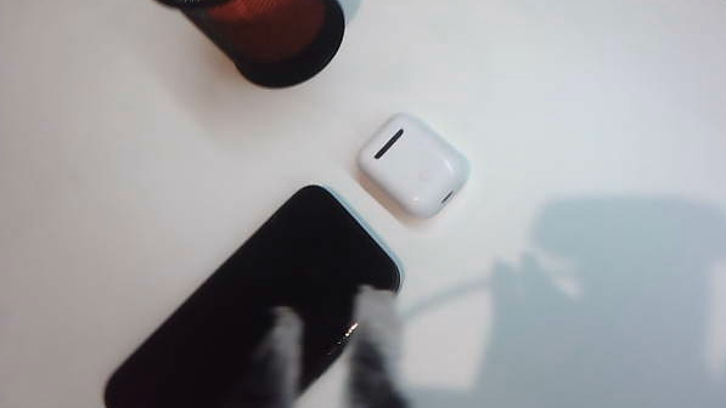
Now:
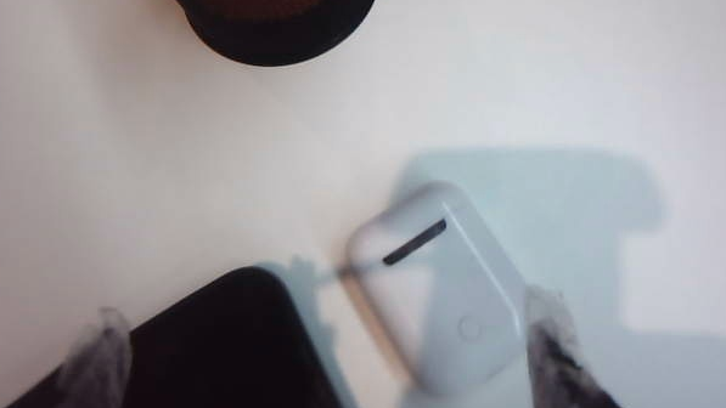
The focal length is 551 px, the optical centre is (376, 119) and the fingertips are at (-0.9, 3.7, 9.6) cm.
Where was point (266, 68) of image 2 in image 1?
[289, 86]
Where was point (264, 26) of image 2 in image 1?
[282, 60]
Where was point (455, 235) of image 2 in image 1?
[409, 134]
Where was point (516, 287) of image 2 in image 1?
[445, 149]
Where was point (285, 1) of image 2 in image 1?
[291, 45]
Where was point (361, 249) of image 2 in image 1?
[362, 157]
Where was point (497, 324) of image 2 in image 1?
[438, 168]
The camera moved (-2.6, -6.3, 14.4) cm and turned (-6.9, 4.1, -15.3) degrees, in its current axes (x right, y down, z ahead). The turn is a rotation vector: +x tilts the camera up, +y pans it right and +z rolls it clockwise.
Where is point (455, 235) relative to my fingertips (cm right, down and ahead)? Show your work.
Match in image 1: (409, 134)
Lens distortion: small
Without the rotation = (409, 134) rotated by (6.9, -4.1, 15.3) degrees = (374, 71)
Disparity in y = 71 - 235 = -164 px
Pixels from centre = 71 - 119 = -48 px
Depth = (focal length · move down - pixels from centre · move ahead) / disparity = (551 · (-6.3) - (-48) · 14.4) / (-164) = (-3471.3 - (-691.2)) / (-164) = -2780.1 / (-164) = 17.0 cm
Right of the camera = (x - centre x) · depth / focal length = (455 - 376) · 17.0 / 551 = 2.4 cm
Down from the camera = (y - centre y) · depth / focal length = (235 - 119) · 17.0 / 551 = 3.6 cm
Offset = (right, down, depth) - fingertips = (2.4, 3.6, 17.0) - (-0.9, 3.7, 9.6) = (3.3, -0.1, 7.4) cm
Is that point where the fingertips would close? no
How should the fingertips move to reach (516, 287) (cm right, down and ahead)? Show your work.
Match in image 1: (445, 149)
Lens distortion: small
Without the rotation = (445, 149) rotated by (6.9, -4.1, 15.3) degrees = (404, 95)
Disparity in y = 95 - 287 = -192 px
Pixels from centre = 95 - 119 = -24 px
Depth = (focal length · move down - pixels from centre · move ahead) / disparity = (551 · (-6.3) - (-24) · 14.4) / (-192) = (-3471.3 - (-345.6)) / (-192) = -3125.7 / (-192) = 16.3 cm
Right of the camera = (x - centre x) · depth / focal length = (516 - 376) · 16.3 / 551 = 4.1 cm
Down from the camera = (y - centre y) · depth / focal length = (287 - 119) · 16.3 / 551 = 5.0 cm
Offset = (right, down, depth) - fingertips = (4.1, 5.0, 16.3) - (-0.9, 3.7, 9.6) = (5.0, 1.3, 6.7) cm
Is that point where the fingertips would close? no
